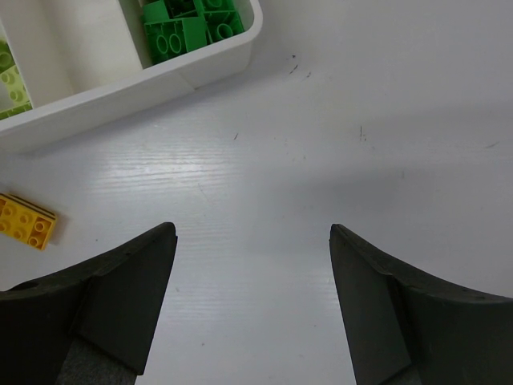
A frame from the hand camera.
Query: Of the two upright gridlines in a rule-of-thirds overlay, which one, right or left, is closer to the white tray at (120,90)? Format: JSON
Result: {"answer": "left"}
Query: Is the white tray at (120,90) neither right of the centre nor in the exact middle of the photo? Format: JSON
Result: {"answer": "yes"}
